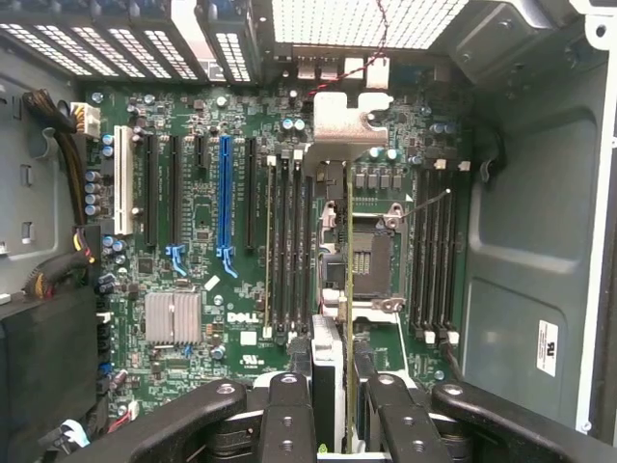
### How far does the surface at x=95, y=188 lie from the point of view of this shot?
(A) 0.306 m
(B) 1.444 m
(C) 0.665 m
A

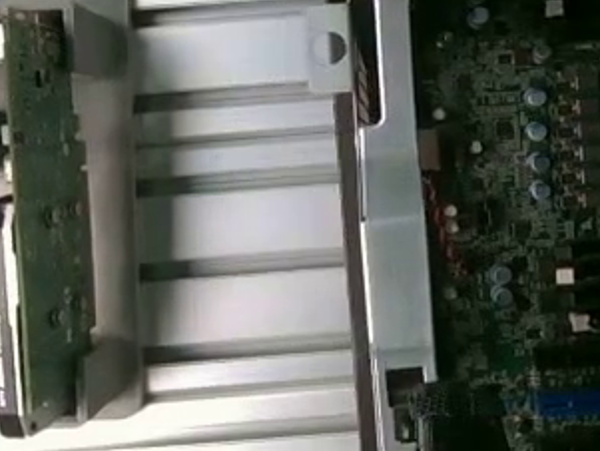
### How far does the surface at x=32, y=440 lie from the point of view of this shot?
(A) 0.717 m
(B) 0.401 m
B

